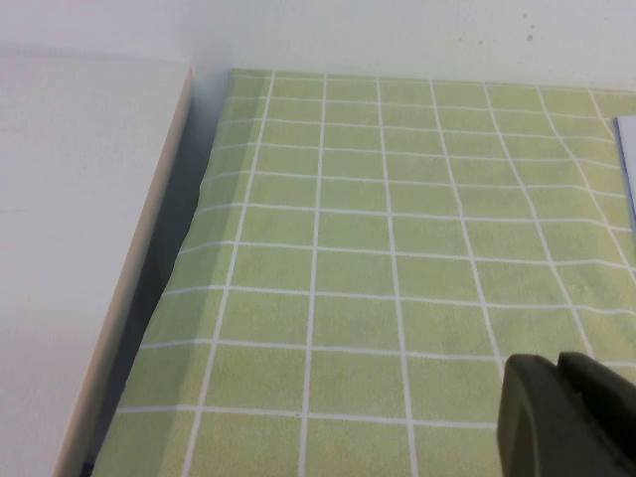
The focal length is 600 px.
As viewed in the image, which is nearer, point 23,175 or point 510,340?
point 510,340

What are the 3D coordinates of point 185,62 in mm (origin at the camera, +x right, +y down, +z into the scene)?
(-122, -174, 568)

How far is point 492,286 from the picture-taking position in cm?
35.2

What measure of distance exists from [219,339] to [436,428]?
0.385ft

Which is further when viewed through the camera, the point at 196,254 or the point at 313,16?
the point at 313,16

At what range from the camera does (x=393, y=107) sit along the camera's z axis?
52.0 centimetres

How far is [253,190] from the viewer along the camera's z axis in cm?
41.9

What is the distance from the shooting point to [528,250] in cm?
37.9

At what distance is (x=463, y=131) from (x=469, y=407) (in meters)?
0.271

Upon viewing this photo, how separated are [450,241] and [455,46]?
246 millimetres

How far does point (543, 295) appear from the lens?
0.348 metres

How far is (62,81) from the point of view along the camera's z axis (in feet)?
1.749

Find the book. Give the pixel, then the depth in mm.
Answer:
(625, 160), 468 mm

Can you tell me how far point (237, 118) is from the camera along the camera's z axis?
49.7 centimetres

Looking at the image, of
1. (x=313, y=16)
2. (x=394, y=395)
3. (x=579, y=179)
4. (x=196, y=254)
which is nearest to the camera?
(x=394, y=395)

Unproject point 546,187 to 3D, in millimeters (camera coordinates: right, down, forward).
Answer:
(166, -43, 434)

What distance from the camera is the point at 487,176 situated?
443mm

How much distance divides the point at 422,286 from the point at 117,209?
0.672ft
